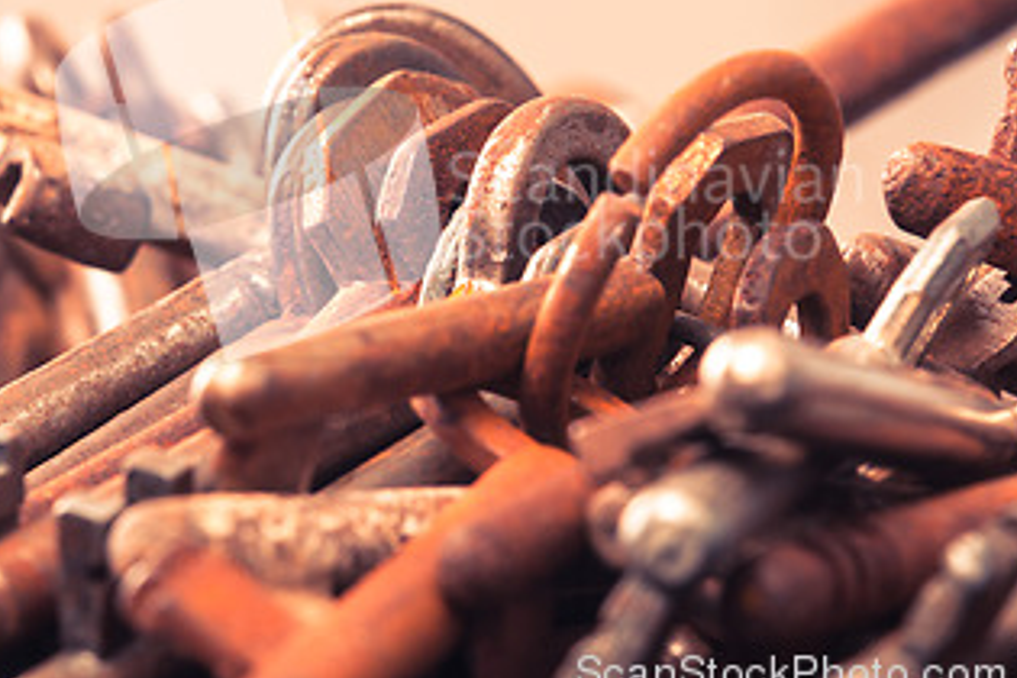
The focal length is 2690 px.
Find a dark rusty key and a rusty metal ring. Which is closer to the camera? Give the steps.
Dark rusty key: at (889, 553), depth ≈ 20.4 cm
Rusty metal ring: at (573, 314), depth ≈ 23.0 cm
Compare the depths: 20.4 < 23.0
Answer: dark rusty key
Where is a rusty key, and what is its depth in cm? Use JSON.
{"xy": [40, 163], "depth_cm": 31.7}
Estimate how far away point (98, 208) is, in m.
0.320
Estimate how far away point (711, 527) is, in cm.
19.5
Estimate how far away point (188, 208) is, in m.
0.324
